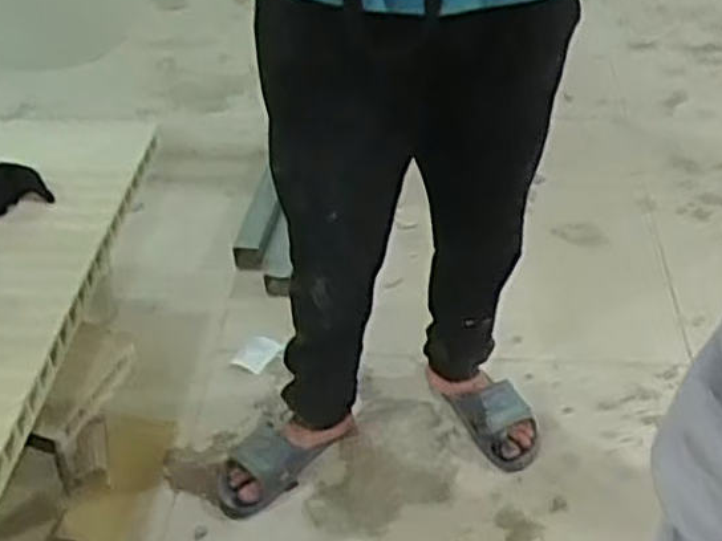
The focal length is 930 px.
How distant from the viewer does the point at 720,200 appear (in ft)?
6.349

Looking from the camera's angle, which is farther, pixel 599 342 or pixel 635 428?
pixel 599 342

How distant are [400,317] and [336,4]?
83.2 cm

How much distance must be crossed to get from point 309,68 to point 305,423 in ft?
2.066

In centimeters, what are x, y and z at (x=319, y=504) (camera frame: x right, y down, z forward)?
(-6.0, 33.7, 133.7)

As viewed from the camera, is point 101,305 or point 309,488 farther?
point 101,305

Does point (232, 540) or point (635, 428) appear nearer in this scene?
point (232, 540)

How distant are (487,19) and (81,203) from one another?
0.680 metres

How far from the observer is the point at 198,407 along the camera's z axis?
1.486 meters

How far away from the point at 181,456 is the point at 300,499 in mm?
200

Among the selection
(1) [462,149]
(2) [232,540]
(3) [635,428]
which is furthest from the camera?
(3) [635,428]

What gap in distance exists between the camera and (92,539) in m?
1.300

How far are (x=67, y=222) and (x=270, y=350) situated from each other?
43.8 cm

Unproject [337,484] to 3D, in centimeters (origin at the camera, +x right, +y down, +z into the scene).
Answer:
(-3.4, 31.4, 136.2)

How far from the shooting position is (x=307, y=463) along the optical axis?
54.03 inches

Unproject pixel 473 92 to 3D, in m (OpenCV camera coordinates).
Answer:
(0.127, -0.202, 1.054)

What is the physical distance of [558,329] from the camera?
161.6cm

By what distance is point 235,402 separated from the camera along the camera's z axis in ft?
4.908

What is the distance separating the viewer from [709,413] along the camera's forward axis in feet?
0.969

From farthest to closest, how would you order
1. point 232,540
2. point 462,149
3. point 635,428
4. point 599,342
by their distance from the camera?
point 599,342
point 635,428
point 232,540
point 462,149

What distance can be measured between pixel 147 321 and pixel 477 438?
2.006 feet

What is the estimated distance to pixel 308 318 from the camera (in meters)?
1.206

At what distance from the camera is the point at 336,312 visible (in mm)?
1203
